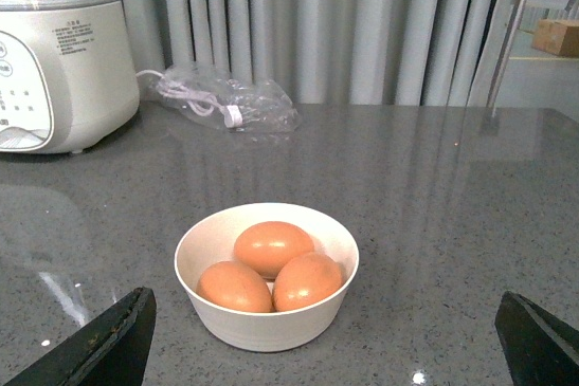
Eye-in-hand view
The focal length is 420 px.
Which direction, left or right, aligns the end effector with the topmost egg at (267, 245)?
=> left
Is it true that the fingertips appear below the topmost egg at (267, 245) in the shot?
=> yes
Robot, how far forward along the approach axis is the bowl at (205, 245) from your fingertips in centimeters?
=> 16.8
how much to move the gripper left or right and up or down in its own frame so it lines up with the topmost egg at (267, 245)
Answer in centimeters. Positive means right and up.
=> [-2.1, -9.8]
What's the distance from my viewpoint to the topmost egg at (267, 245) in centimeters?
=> 29.2
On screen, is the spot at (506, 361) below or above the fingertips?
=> below
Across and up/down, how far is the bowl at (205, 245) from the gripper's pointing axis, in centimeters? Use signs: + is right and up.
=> [-6.4, -10.1]
